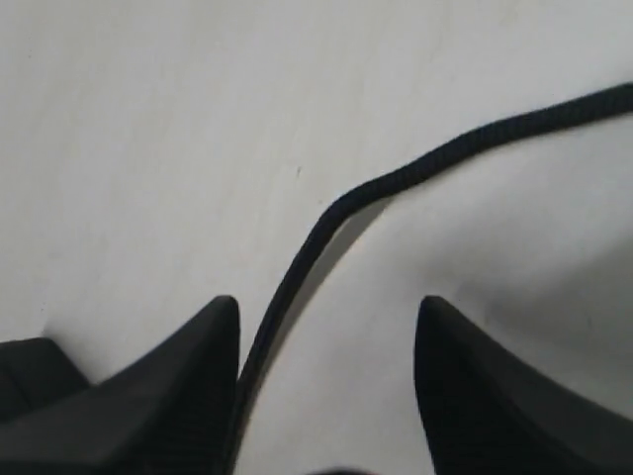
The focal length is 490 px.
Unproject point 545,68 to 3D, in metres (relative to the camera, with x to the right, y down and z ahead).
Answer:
(0.054, -0.035, 0.115)

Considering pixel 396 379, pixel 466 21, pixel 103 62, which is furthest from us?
pixel 103 62

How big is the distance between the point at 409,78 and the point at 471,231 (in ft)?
0.146

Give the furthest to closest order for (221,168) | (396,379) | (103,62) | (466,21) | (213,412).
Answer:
(103,62)
(221,168)
(396,379)
(466,21)
(213,412)

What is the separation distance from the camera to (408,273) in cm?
14.1

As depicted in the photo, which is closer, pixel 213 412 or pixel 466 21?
pixel 213 412

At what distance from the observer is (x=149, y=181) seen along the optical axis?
20.2cm

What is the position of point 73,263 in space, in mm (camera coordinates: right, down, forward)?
(-119, 22, 241)

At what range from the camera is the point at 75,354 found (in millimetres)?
248

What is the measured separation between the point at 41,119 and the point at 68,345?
0.115m

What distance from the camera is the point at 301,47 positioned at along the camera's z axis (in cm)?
15.3

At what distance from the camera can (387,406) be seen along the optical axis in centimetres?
15.0

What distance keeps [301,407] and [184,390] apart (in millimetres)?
101

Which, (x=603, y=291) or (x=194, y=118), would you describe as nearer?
(x=603, y=291)

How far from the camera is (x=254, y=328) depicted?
0.584 feet

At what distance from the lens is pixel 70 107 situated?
0.230 metres

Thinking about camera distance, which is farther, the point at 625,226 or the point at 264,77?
the point at 264,77

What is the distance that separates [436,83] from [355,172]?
3.4 cm

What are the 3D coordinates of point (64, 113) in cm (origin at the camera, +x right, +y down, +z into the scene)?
(-11.9, -5.0, 23.4)

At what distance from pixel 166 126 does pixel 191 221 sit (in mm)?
39

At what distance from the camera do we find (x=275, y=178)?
0.164m

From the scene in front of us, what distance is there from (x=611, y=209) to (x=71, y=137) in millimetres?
222

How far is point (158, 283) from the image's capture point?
0.675 feet
